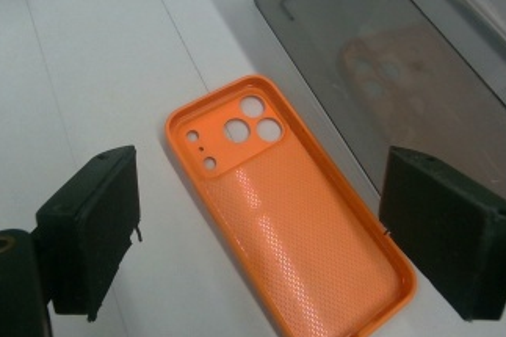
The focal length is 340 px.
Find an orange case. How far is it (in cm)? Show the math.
Pixel: (329, 271)
Edge pixels: (232, 249), (341, 176)
Size in the image = √((341 − 232)² + (249 − 176)²) = 131 px
Actual size ≈ 7.6 cm
Distance = focal length × actual size ÷ size in the image = 340 × 7.6 ÷ 131 = 19.7 cm
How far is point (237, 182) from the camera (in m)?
0.200
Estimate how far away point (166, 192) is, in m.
0.197
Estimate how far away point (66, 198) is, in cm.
6.9
